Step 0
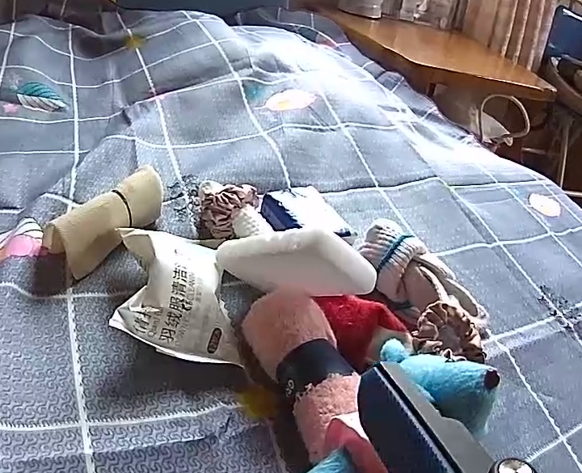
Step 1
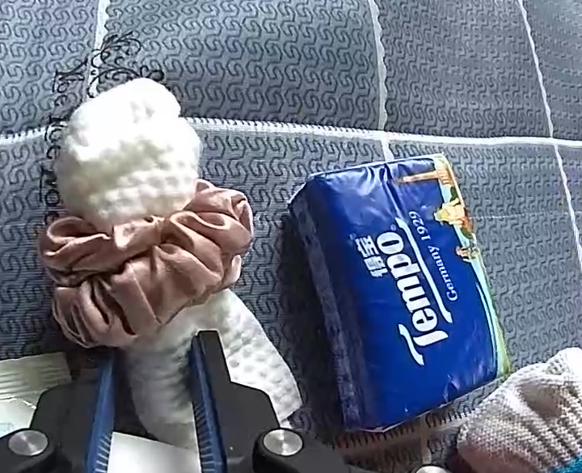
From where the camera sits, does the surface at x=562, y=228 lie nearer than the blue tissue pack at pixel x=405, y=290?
No.
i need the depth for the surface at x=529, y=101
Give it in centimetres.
21.7 cm.
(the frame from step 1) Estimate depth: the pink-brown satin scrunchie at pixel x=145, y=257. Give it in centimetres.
10.3 cm.
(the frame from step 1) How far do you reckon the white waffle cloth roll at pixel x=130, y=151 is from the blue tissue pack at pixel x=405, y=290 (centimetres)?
8.2 cm.
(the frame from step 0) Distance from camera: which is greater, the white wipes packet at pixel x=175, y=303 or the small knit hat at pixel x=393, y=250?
The small knit hat.
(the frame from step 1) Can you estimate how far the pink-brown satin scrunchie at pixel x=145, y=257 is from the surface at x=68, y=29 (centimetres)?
10.3 cm.
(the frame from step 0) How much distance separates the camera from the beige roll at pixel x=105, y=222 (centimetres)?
33.8 cm.
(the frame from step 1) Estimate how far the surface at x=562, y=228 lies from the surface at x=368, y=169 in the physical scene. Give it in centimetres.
12.2 cm.
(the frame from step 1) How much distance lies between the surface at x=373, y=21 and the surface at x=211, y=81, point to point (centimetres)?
7.5 cm.
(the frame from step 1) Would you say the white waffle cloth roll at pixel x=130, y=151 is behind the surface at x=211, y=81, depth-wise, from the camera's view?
No.
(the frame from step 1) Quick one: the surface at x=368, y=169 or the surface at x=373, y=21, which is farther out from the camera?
The surface at x=373, y=21.
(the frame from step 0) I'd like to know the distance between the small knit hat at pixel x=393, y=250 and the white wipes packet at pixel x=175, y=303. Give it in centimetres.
17.4 cm.
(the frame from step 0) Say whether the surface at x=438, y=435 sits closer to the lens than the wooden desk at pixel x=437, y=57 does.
Yes.
